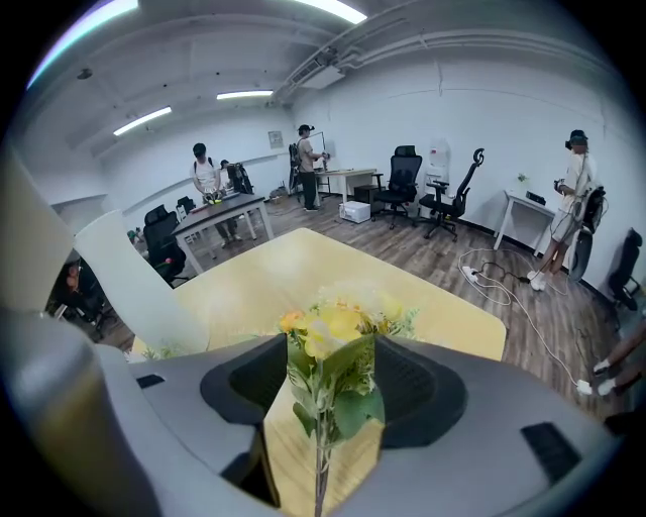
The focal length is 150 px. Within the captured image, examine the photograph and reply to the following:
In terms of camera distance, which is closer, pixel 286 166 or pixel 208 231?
pixel 208 231

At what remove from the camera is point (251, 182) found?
15.475ft

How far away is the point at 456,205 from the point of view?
1.555m

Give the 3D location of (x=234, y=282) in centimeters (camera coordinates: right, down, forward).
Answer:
(-23.6, 5.5, 36.2)

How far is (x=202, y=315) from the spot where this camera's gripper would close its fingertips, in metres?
0.328

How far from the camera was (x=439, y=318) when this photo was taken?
0.696 feet

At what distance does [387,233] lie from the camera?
2119mm

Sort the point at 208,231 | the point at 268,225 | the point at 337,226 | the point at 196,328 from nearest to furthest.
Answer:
the point at 196,328
the point at 268,225
the point at 337,226
the point at 208,231

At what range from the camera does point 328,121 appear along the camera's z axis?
341.7 centimetres

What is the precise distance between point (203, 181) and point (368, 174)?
11.043ft

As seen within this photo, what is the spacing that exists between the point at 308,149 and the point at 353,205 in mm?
1562

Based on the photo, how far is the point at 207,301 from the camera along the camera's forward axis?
0.313 m

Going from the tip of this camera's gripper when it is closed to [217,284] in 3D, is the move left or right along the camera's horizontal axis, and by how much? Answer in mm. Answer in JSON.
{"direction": "left", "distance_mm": 285}

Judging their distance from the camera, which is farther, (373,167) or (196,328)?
(373,167)

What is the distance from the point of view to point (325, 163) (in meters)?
2.993

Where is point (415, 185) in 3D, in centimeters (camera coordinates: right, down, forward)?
(127.0, -107.7, 186.6)

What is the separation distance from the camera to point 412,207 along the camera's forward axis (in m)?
2.580

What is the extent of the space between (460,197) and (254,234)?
10.684ft

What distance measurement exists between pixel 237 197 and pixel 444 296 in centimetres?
219.7

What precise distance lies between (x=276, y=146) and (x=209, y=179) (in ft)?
12.762

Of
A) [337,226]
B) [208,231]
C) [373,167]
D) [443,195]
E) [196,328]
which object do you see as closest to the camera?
[196,328]

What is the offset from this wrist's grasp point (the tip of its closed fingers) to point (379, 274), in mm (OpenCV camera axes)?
(126, -24, 225)

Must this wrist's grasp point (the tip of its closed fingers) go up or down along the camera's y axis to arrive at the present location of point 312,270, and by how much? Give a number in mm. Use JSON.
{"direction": "up", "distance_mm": 31}

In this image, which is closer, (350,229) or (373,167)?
(350,229)

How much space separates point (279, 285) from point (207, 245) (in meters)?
2.606

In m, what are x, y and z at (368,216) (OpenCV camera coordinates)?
(0.759, -0.784, 2.585)

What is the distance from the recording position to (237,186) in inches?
137.04
